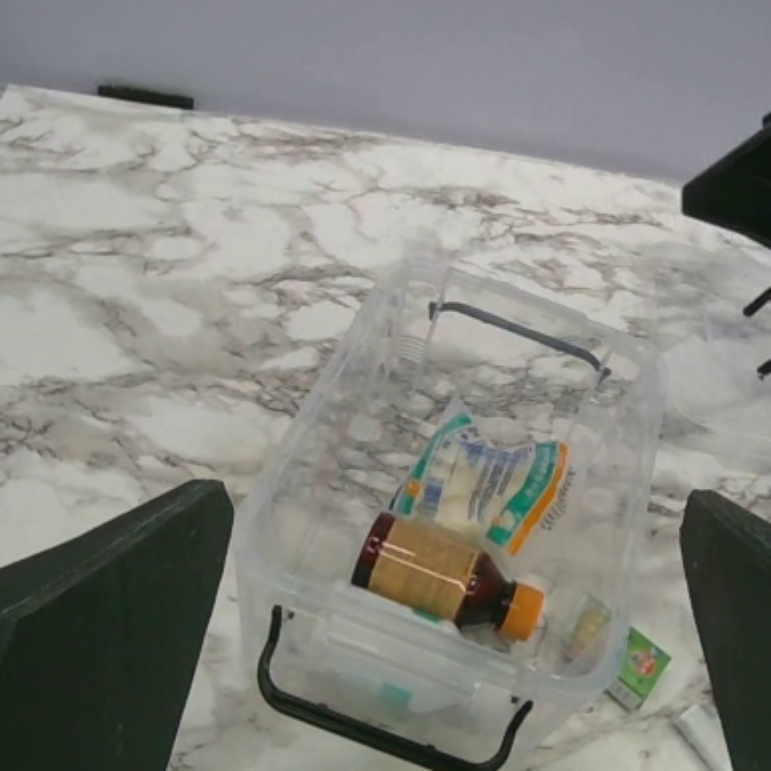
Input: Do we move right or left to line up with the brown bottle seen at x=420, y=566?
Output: left
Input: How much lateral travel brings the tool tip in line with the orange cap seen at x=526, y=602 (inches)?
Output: right: 1.2 inches
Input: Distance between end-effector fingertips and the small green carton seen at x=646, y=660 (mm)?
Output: 317 millimetres
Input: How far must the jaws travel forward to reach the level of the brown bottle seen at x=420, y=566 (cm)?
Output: 11.7 centimetres
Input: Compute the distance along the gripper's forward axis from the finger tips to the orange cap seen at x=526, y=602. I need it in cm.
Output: 10.6 centimetres
